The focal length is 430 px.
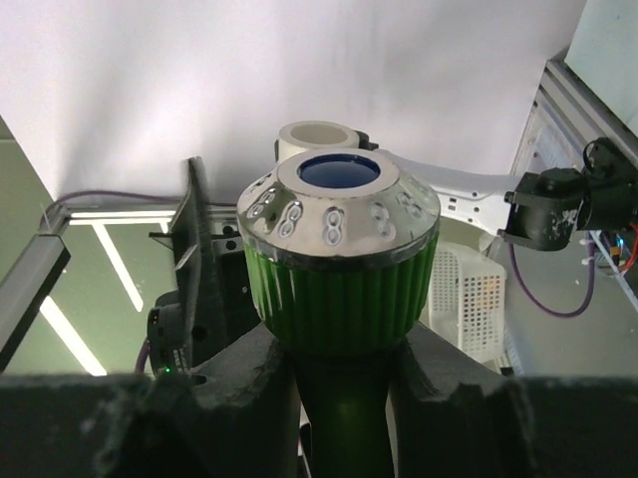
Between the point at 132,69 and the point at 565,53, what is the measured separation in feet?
2.308

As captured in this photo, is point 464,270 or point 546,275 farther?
point 464,270

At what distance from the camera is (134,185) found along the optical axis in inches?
34.52

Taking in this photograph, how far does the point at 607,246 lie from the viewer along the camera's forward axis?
531mm

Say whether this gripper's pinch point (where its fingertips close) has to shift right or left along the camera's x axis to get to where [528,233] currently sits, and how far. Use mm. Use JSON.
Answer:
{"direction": "right", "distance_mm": 228}

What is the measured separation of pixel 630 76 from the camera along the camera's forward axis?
19.12 inches

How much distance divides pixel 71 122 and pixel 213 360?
2.759 ft

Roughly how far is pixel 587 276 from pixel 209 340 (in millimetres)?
570

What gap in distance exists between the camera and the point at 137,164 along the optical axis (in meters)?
0.842

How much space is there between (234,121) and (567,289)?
617 millimetres

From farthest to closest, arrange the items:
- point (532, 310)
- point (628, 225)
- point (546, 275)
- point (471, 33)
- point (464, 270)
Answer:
point (464, 270) → point (532, 310) → point (546, 275) → point (471, 33) → point (628, 225)

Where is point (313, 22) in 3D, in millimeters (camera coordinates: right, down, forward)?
(-8, -328, 648)

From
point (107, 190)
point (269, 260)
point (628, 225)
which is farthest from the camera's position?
point (107, 190)

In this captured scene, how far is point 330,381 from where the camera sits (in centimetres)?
9.3

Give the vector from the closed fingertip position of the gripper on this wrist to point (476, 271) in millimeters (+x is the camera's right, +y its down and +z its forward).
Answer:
(305, 46, 687)

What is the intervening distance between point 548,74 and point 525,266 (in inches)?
13.27

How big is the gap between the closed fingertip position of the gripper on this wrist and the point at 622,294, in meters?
0.513

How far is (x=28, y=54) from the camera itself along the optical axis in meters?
0.693

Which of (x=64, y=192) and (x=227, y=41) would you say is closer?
(x=227, y=41)

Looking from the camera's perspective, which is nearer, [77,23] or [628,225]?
[628,225]

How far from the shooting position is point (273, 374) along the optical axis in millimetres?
78

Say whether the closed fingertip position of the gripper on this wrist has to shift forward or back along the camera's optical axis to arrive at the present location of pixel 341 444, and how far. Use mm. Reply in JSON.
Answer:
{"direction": "back", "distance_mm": 51}

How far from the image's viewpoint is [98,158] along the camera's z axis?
32.73 inches

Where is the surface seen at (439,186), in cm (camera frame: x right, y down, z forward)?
(14.3, -6.2, 50.4)

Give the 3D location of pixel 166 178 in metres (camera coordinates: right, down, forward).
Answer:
(-0.299, -0.119, 0.865)

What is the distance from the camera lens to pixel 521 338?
31.61 inches
